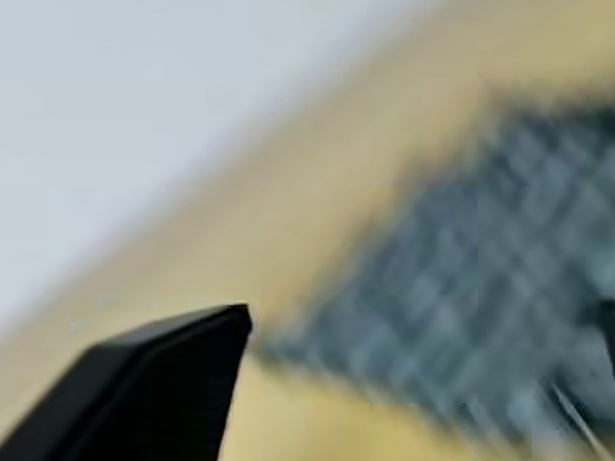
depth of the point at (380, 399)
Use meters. Its depth is about 0.258 meters.
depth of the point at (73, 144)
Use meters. Its depth is about 0.734 meters.
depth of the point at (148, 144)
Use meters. Its depth is about 0.783 meters.
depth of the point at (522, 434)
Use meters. Its depth is about 0.195 meters.
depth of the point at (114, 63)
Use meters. Its depth is about 0.754 meters.
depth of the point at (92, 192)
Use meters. Its depth is about 0.748 meters.
